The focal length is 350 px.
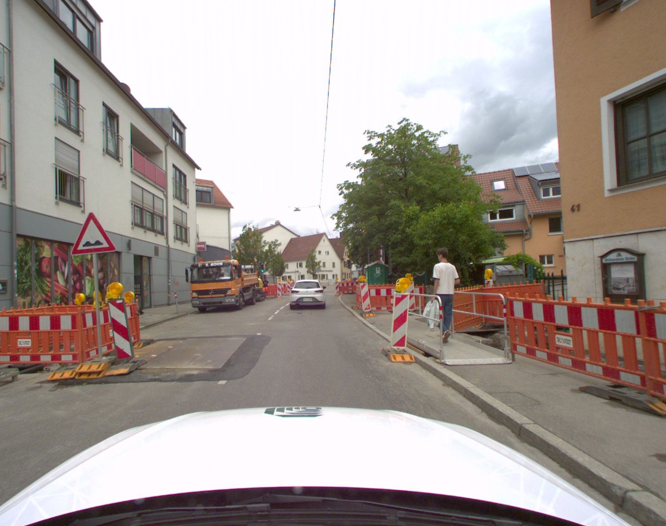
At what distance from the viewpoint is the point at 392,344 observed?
7021mm

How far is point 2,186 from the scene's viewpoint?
891cm

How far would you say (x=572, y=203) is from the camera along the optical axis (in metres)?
6.87

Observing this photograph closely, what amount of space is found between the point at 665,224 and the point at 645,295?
1.06 m

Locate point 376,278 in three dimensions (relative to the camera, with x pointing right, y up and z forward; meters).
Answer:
(2.25, -0.83, 19.56)

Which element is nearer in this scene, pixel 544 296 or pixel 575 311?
pixel 575 311

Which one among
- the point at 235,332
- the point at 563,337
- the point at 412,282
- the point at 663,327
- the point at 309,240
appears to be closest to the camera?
the point at 663,327

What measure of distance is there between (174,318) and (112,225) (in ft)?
16.5

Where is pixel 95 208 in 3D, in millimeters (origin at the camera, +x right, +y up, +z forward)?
(-9858, 2236, 13370)

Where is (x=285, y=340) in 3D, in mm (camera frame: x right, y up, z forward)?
(-1228, -1890, 8415)

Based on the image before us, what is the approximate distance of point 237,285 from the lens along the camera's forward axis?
17023 millimetres

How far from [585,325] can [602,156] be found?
10.6ft

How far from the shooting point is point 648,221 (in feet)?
19.3

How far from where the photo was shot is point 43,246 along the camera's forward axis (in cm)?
1046

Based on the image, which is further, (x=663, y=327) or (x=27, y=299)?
(x=27, y=299)

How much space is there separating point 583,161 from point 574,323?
327 centimetres

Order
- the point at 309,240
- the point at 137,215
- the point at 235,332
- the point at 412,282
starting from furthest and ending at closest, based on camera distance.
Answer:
1. the point at 309,240
2. the point at 137,215
3. the point at 412,282
4. the point at 235,332

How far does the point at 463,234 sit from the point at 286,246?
6532 cm

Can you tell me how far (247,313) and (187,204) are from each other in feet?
42.7

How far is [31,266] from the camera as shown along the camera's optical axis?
32.6 feet

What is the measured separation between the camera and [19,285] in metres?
9.43

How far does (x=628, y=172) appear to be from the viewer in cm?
629

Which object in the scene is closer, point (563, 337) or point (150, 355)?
point (150, 355)
